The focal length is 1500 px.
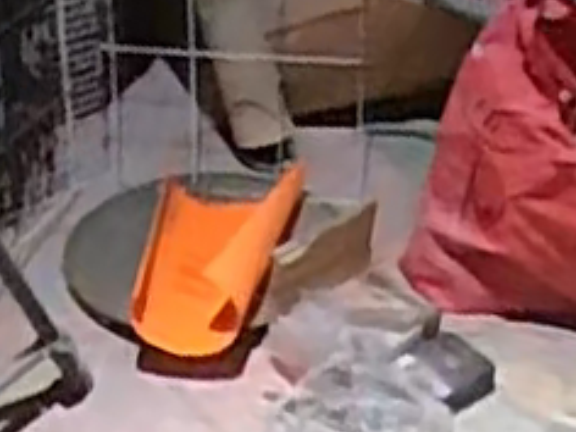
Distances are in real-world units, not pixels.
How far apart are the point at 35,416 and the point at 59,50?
0.383 metres

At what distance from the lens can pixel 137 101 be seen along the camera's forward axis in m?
1.641

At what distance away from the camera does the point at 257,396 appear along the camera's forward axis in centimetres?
139.7

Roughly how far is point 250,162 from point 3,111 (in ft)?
1.173

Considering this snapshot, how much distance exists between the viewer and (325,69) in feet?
5.243

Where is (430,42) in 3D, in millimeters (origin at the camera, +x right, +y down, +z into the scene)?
(150, -182, 1571)

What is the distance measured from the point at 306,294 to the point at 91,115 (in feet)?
1.173

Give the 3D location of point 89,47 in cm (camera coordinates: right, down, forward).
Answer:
(-20.8, -17.6, 155.1)

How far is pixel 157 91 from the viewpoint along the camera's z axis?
5.355 feet

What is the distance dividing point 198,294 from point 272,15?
32.8 centimetres

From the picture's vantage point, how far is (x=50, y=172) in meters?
1.527

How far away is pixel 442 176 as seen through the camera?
1410 millimetres

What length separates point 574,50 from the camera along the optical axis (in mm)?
1387

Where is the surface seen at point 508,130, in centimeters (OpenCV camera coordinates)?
(19.6, -7.6, 134.0)

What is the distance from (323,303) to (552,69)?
0.980 ft

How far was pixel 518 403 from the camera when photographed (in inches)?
54.05

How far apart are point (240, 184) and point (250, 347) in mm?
296

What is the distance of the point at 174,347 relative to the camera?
1412 mm
